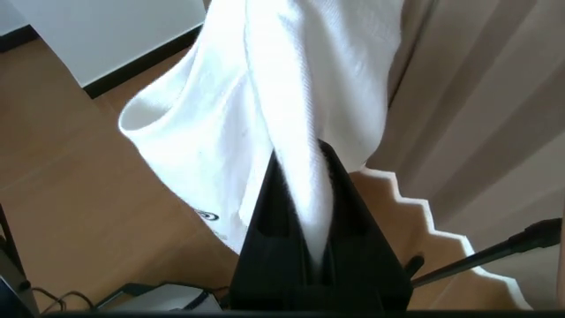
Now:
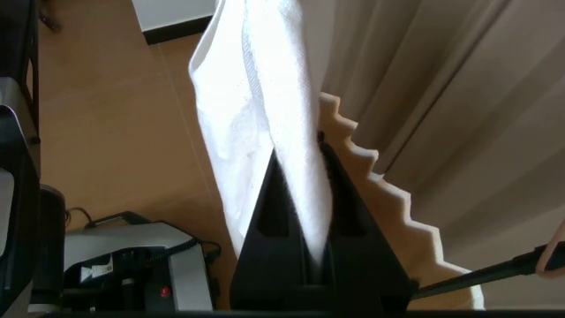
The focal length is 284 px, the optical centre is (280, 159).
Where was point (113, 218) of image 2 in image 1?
[114, 296]
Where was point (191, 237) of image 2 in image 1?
[201, 289]
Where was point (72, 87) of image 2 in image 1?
[23, 167]
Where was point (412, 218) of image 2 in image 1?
[400, 198]
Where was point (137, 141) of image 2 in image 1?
[112, 203]
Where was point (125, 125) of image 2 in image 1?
[94, 190]
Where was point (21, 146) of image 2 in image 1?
[13, 300]
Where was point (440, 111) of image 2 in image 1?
[399, 98]
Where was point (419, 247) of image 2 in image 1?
[414, 223]
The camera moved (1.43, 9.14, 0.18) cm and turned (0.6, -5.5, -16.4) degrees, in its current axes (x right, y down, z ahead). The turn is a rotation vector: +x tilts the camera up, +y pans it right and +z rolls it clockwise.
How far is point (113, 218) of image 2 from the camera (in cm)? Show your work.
Match in image 1: (114, 296)
Lens distortion: small
Corrected for the turn = (114, 296) rotated by (-0.6, 5.5, 16.4) degrees = (118, 246)
Shift in y = 246 − 218 = 28 px
Pixels from centre = 246 − 159 = 87 px
Depth = (focal length × move down − pixels from centre × move ahead) ÷ shift = (284 × 9.14 − 87 × 0.18) ÷ 28 = (2595.76 − 15.66) ÷ 28 = 2580.1 ÷ 28 = 92.1 cm
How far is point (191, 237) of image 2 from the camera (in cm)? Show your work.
Match in image 1: (201, 289)
Lens distortion: small
Corrected for the turn = (201, 289) rotated by (-0.6, 5.5, 16.4) degrees = (196, 266)
Shift in y = 266 − 237 = 29 px
Pixels from centre = 266 − 159 = 107 px
Depth = (focal length × move down − pixels from centre × move ahead) ÷ shift = (284 × 9.14 − 107 × 0.18) ÷ 29 = (2595.76 − 19.26) ÷ 29 = 2576.5 ÷ 29 = 88.8 cm
